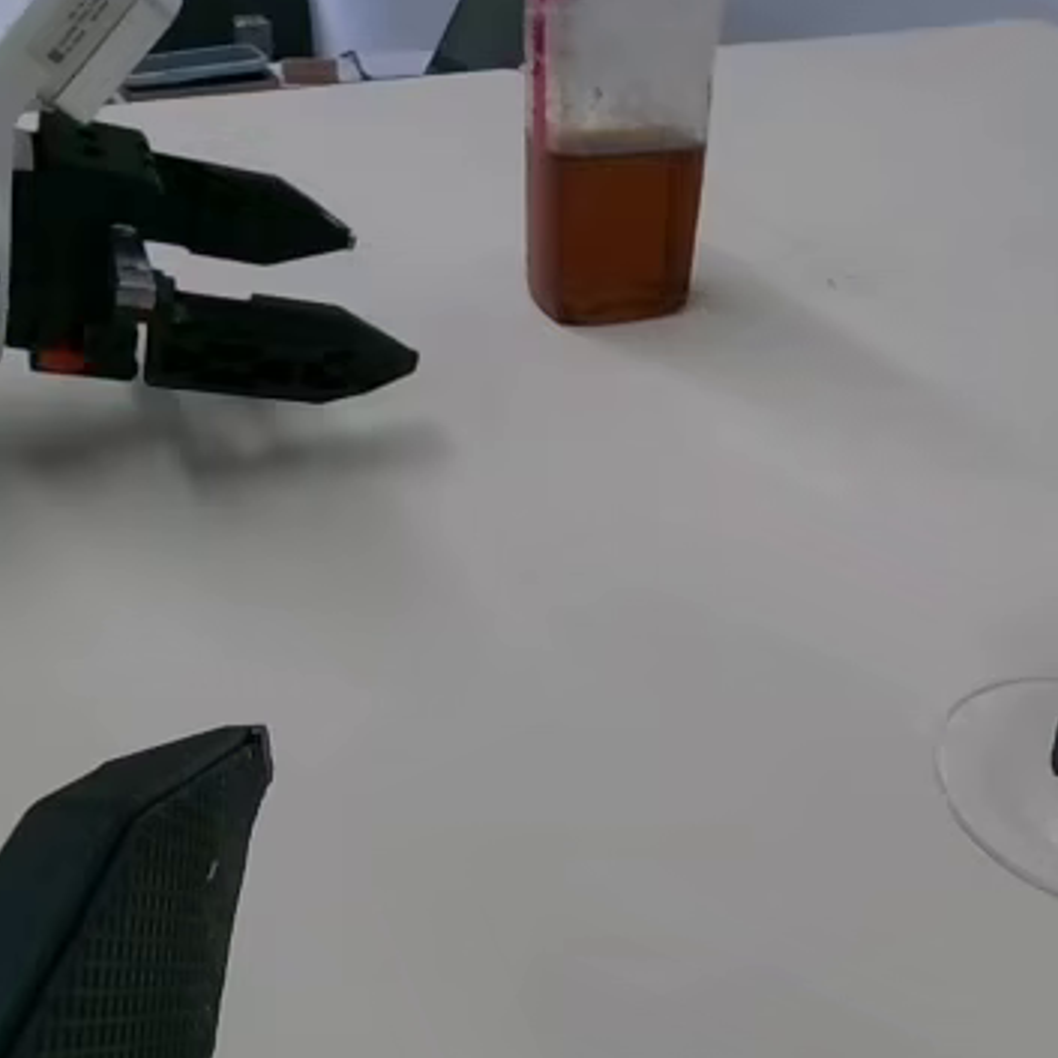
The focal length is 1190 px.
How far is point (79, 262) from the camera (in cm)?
31.2
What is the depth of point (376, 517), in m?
0.34
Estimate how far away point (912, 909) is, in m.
0.23
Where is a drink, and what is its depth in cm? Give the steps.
Pixel: (612, 208)
Endpoints: (615, 136), (615, 322)
Size in pixels = 322 - 136 = 186 px
Actual size ≈ 6.5 cm
Distance from the camera = focal length · actual size / size in pixels = 1190 · 6.5 / 186 = 41.6 cm
